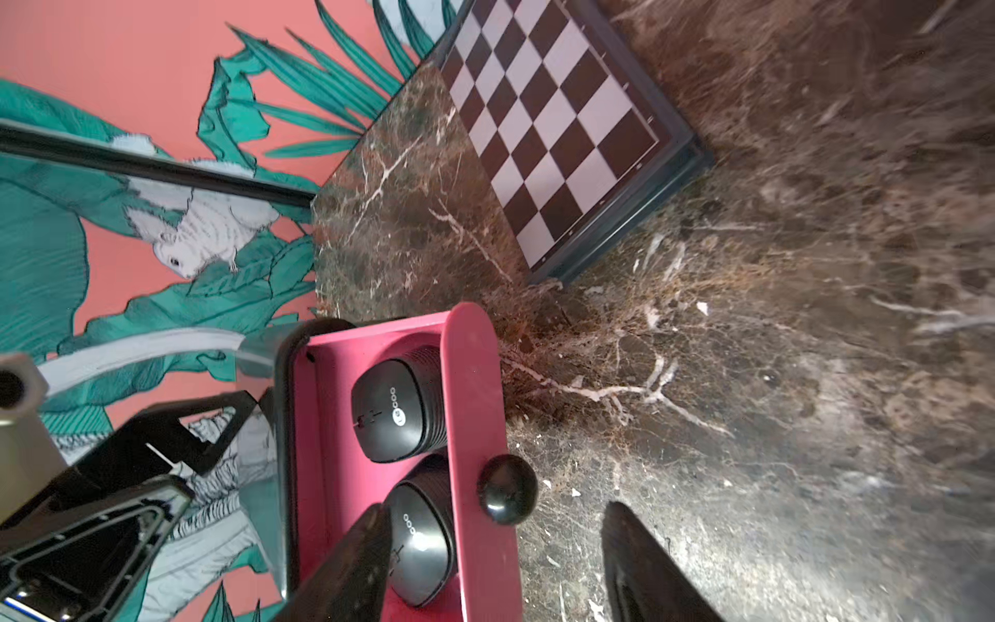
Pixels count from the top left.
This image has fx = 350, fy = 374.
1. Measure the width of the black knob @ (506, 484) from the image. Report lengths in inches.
Maybe 1.1 in.
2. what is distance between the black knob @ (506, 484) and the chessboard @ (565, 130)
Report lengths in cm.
About 21.1 cm, straight-line.
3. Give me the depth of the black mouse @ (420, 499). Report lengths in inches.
7.5 in from the camera.
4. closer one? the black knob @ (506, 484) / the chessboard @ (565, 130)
That would be the black knob.
